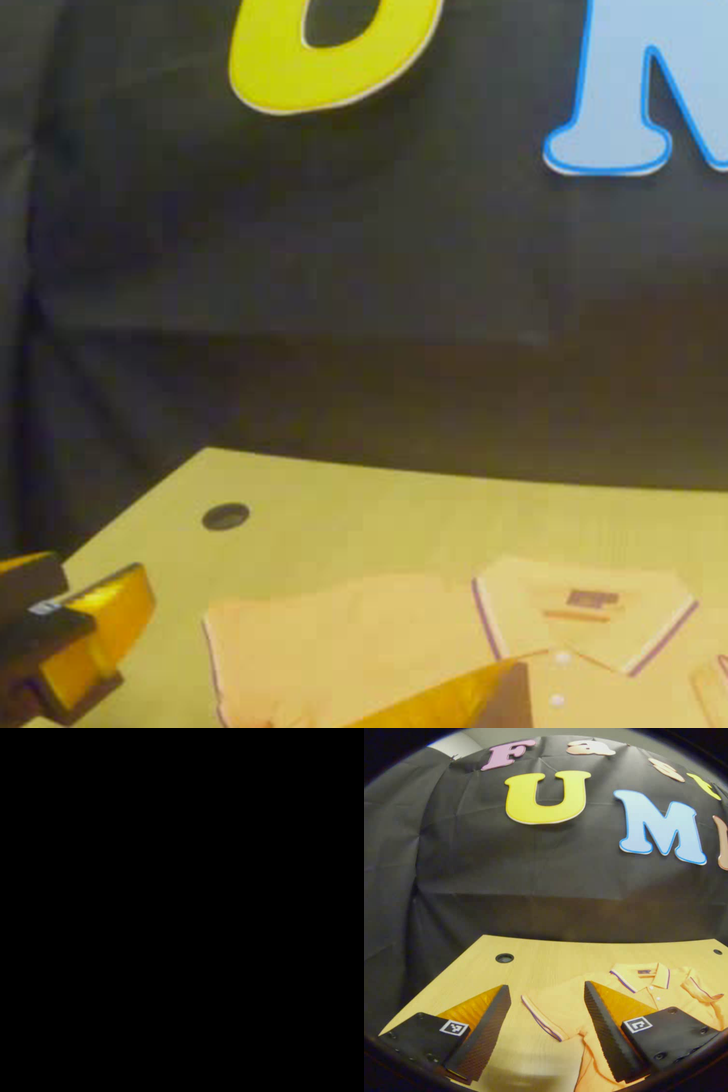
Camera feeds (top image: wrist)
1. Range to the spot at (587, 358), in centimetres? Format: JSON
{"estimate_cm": 54.6}
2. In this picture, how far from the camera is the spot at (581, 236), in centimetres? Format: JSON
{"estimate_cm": 50.8}
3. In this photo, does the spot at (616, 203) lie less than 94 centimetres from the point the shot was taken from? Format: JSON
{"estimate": true}
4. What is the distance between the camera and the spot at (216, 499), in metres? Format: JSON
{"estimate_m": 0.686}
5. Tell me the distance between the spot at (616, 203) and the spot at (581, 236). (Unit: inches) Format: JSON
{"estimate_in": 1.8}
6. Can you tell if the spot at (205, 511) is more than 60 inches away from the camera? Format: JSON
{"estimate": false}
